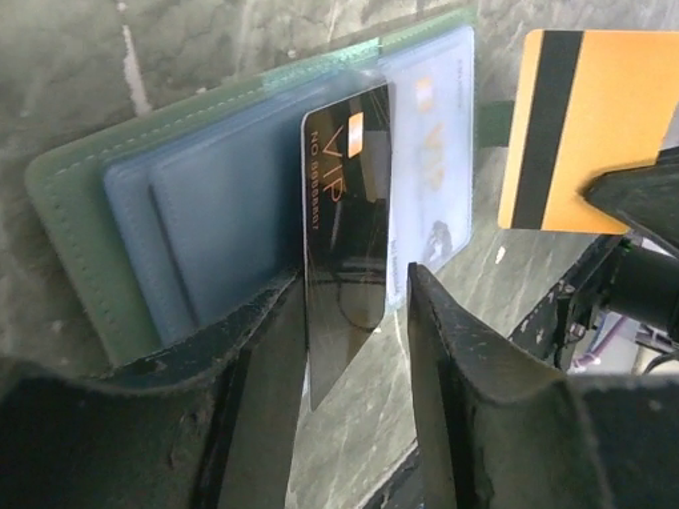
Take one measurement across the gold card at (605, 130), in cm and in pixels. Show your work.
Actual size: about 5.4 cm
Edges: (513, 118), (663, 139)
Size in pixels = sqrt((663 - 513)^2 + (139 - 118)^2) = 151 px
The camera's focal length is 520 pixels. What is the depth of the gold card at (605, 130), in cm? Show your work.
Distance from the camera = focal length * actual size / size in pixels = 520 * 5.4 / 151 = 18.6 cm
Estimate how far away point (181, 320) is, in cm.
12.4
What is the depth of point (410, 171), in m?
0.180
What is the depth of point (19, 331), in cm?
10.7
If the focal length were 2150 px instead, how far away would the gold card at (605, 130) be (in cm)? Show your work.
Distance from the camera = focal length * actual size / size in pixels = 2150 * 5.4 / 151 = 76.9 cm
